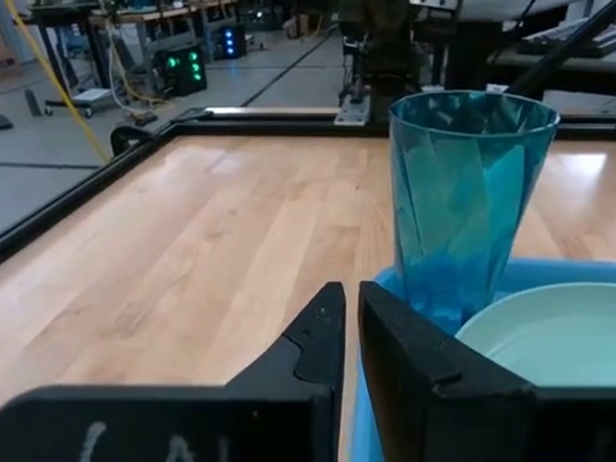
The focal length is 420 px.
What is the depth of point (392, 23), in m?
0.44
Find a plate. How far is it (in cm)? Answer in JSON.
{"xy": [573, 334], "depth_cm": 27.5}
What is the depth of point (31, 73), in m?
5.54
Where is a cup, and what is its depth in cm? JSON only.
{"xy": [476, 121], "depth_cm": 26.6}
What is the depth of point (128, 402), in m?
0.04
